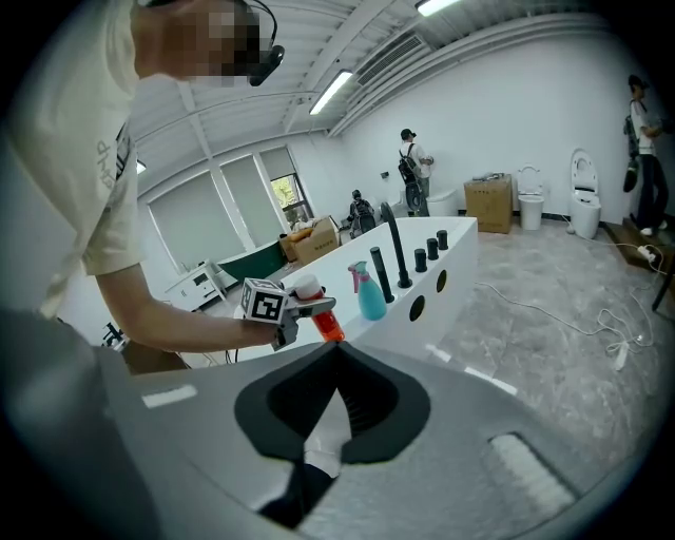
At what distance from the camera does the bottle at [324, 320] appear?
1.2 ft

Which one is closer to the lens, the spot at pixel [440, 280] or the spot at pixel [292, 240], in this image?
the spot at pixel [440, 280]

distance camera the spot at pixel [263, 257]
9.2 ft

